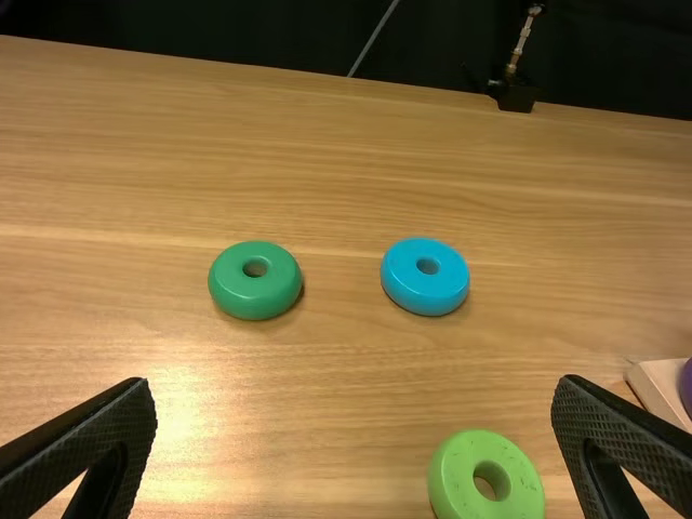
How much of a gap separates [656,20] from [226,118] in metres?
0.670

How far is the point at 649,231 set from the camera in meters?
0.396

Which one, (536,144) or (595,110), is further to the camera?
(595,110)

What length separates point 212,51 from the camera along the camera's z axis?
57.4 cm

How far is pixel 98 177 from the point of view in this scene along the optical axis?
33.9cm

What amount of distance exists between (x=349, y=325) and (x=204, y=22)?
0.492 meters

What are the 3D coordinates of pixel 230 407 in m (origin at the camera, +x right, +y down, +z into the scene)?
(-0.061, 0.077, 0.216)

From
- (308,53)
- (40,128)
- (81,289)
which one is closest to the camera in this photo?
(81,289)

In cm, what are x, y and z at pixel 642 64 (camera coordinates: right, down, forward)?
(47.9, -31.6, 68.5)

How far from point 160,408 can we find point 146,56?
0.485 metres

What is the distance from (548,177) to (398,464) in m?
0.356

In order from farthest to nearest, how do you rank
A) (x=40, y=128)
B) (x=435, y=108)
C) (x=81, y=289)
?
(x=435, y=108) → (x=40, y=128) → (x=81, y=289)

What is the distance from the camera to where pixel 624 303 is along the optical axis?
318mm

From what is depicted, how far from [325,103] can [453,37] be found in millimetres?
240

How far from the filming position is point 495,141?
49.2 cm

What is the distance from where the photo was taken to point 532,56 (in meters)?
0.680

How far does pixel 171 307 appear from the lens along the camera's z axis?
0.257 metres

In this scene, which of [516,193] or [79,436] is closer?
[79,436]

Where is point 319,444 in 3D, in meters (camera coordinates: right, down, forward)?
(-0.015, 0.093, 0.208)

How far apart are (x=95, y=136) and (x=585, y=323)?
0.435m

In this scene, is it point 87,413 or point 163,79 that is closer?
point 87,413

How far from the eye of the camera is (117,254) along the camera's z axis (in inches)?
11.10

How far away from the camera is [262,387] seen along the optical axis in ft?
0.744
